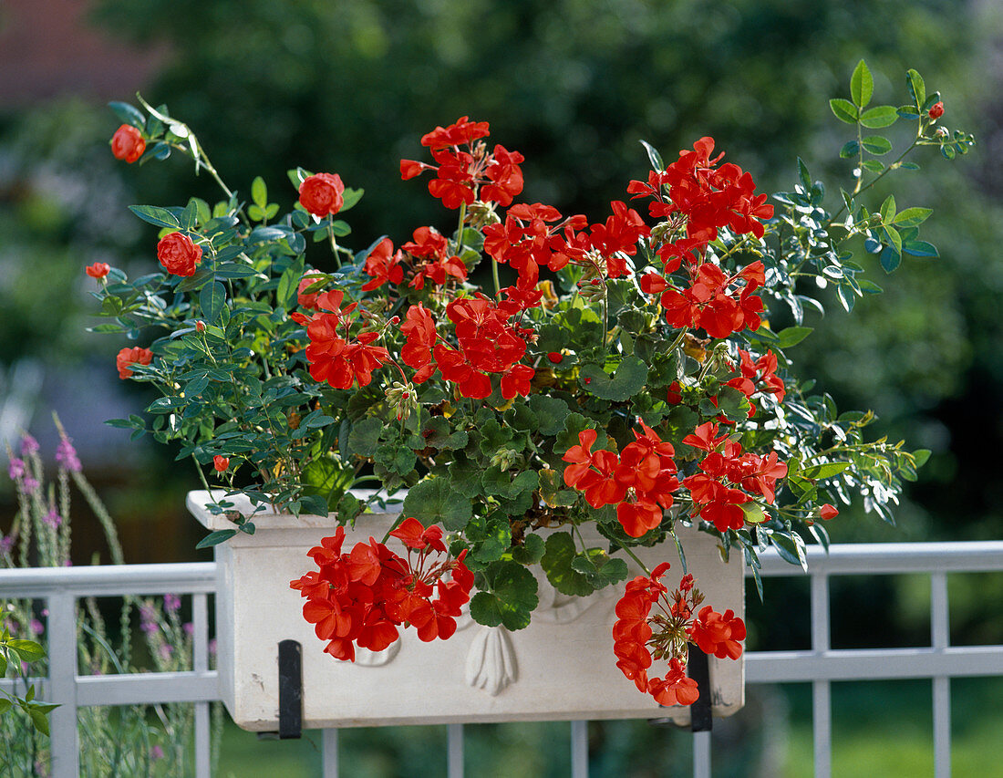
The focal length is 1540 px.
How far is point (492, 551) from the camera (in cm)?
154.4
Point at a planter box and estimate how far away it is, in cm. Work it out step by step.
Location: (440, 669)
Edge pixels: (220, 628), (741, 665)
Size in the image = sqrt((741 - 220)^2 + (665 - 628)^2) = 522 px
Actual size ≈ 57.8 cm
Depth = focal length * actual size / size in the image = 1540 * 57.8 / 522 = 170.5 cm
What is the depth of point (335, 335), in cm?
151.1
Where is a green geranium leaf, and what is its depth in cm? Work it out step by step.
Location: (507, 596)
Edge pixels: (494, 625), (520, 565)
Size in the image = sqrt((520 - 494)^2 + (625 - 565)^2) = 65 px
Actual size ≈ 6.7 cm
Depth = focal length * actual size / size in the image = 1540 * 6.7 / 65 = 158.7 cm
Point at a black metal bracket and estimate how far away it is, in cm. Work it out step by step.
Location: (290, 689)
Edge pixels: (289, 739), (290, 640)
Size in the image = sqrt((290 - 289)^2 + (739 - 640)^2) = 99 px
Actual size ≈ 10.7 cm
Depth = focal length * actual size / size in the image = 1540 * 10.7 / 99 = 166.4 cm
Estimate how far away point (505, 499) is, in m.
1.58
